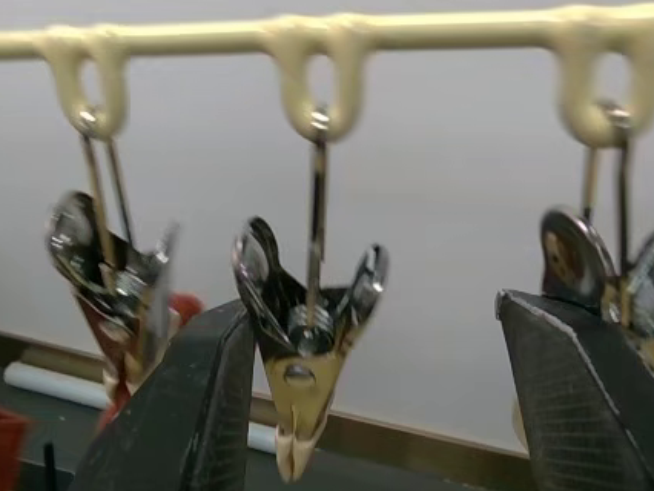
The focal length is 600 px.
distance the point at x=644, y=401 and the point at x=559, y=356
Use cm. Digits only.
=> 1.5
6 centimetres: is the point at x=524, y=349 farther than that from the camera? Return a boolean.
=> true
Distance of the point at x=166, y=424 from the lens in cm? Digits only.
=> 6.7
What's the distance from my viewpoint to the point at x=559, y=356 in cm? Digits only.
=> 8.1
